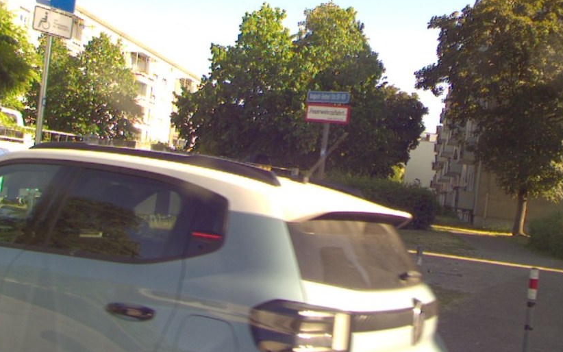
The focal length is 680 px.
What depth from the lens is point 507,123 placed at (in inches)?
1259

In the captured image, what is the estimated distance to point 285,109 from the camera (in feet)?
122

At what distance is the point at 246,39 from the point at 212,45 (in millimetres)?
1801

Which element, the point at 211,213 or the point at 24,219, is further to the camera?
the point at 24,219

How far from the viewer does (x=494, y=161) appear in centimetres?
3384

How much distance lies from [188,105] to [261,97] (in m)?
3.74

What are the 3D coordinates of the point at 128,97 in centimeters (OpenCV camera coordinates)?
(-978, -482, 4321)

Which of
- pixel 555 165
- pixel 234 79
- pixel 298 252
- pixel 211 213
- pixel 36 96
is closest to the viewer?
pixel 298 252

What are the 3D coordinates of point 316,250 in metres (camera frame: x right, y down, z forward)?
(0.13, 0.27, 2.57)

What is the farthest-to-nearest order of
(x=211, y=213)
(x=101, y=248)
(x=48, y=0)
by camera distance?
(x=48, y=0) > (x=101, y=248) > (x=211, y=213)

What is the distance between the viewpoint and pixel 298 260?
246cm

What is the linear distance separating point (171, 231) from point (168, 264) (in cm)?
89

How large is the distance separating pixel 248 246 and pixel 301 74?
94.4 ft

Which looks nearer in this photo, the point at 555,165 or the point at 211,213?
the point at 211,213

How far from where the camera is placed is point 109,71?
42.9m

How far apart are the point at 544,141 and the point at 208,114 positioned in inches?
631

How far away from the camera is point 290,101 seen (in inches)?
1251

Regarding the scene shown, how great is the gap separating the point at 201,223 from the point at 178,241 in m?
0.11

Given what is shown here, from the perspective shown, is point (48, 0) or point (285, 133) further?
point (285, 133)

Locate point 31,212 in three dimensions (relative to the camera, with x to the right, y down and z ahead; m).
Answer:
(-1.11, 0.16, 2.98)

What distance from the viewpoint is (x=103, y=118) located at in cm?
4236

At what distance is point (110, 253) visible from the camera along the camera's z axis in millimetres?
3103

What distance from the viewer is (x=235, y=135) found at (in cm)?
3360
